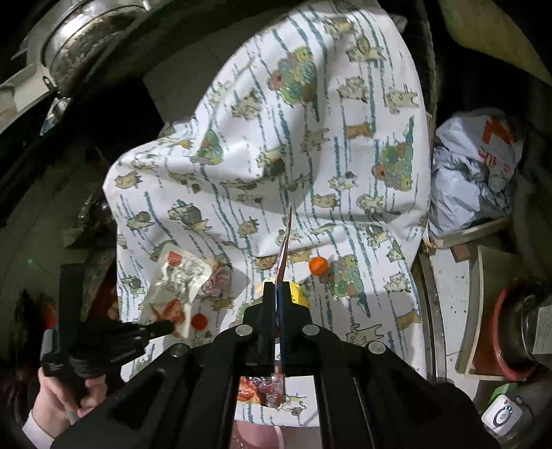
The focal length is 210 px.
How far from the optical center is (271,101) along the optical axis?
0.723 feet

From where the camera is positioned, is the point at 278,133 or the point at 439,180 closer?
the point at 278,133

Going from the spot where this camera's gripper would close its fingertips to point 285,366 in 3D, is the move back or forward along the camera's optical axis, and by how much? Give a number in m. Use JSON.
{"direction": "back", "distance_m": 0.063}

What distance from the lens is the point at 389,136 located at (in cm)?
24.0

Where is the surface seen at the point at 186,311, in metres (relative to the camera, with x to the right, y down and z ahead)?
(-0.118, 0.104, 0.248)

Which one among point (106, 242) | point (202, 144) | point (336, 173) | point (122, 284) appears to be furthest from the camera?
point (106, 242)

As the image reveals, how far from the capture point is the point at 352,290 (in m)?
0.295

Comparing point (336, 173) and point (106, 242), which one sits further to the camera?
point (106, 242)

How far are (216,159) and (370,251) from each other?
0.273 m

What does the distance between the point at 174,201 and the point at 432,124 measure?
440 mm

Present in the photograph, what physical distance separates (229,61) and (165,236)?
29.4cm

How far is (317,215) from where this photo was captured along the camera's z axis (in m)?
0.353

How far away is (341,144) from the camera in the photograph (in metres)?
0.271

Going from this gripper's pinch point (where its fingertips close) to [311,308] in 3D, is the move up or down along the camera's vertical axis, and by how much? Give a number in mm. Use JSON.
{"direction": "down", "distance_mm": 76}

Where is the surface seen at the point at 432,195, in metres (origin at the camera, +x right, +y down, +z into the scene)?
(0.320, -0.075, 0.340)

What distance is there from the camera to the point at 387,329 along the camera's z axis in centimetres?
23.8

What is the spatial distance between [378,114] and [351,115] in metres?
0.039

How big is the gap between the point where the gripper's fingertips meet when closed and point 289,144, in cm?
18.3

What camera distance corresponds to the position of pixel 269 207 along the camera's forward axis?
1.167ft

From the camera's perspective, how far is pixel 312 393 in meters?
0.212

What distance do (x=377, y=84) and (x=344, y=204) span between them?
0.196m

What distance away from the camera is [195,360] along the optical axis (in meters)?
0.066

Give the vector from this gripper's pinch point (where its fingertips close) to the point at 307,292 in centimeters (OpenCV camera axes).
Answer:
(4.8, 5.7, 18.9)

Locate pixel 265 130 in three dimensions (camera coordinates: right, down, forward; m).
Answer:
(-0.013, -0.124, 0.237)

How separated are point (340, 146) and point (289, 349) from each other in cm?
27.6

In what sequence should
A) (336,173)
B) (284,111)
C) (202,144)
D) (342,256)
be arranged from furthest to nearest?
1. (342,256)
2. (336,173)
3. (202,144)
4. (284,111)

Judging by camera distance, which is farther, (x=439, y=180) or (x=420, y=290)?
(x=420, y=290)
